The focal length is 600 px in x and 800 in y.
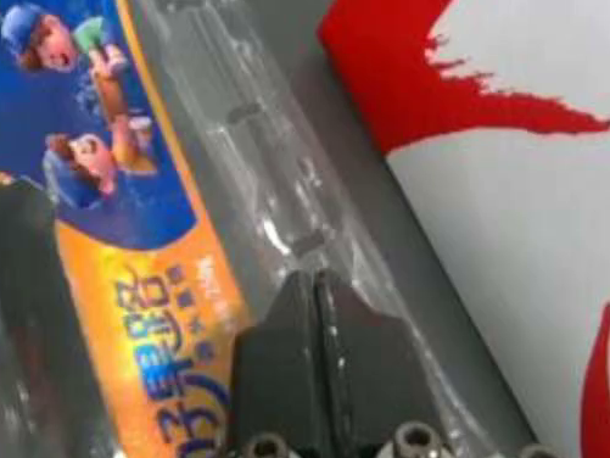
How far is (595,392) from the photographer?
0.683 feet

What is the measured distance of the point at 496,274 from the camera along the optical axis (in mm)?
234

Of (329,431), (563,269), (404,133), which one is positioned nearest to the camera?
(329,431)

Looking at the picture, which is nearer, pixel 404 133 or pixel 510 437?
pixel 510 437

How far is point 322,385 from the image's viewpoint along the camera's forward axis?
112 millimetres

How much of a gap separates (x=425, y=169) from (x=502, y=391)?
74 millimetres

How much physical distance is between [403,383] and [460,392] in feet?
0.35

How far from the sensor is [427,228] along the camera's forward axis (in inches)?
10.11

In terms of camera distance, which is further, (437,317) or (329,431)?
(437,317)

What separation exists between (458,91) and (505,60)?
0.02 meters

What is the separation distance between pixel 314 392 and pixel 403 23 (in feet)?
0.59

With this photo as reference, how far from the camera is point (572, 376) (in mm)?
215

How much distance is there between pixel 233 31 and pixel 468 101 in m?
0.10

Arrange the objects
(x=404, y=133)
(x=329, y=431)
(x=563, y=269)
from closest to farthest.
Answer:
1. (x=329, y=431)
2. (x=563, y=269)
3. (x=404, y=133)

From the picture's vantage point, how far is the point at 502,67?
224 millimetres

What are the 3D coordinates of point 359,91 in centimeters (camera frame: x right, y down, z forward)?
(2.5, -4.7, 27.8)

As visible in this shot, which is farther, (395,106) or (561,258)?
(395,106)

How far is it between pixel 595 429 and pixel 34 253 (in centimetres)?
18.7

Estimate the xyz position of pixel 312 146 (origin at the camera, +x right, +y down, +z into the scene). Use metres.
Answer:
(0.003, -0.025, 0.250)

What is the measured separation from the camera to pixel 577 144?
204 millimetres

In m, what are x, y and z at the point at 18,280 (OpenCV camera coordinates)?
(-0.069, 0.009, 0.139)

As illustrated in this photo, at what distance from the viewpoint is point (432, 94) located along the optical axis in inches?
9.75

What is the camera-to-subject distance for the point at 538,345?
0.22 metres
